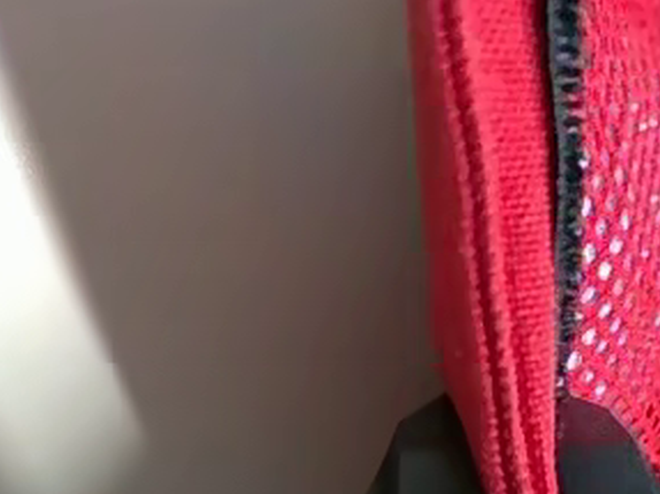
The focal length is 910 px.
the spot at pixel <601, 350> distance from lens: 11 cm.
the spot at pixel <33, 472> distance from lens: 8 cm.
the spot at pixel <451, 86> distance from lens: 7 cm.
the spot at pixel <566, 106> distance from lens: 8 cm.
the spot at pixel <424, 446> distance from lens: 7 cm.
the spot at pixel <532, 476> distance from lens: 6 cm.
